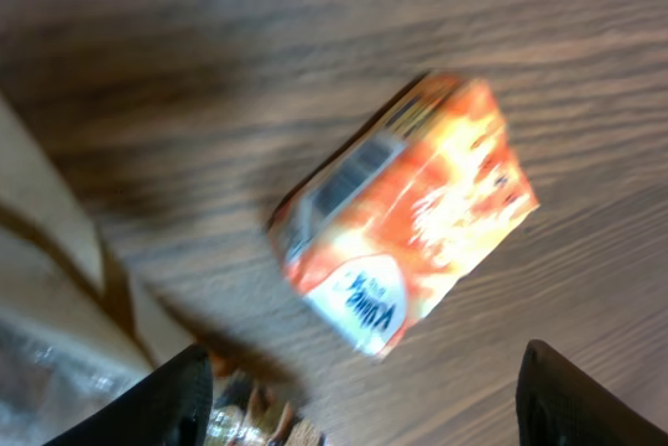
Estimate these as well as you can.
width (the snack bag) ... 7.5 cm.
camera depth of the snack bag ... 11.1 cm.
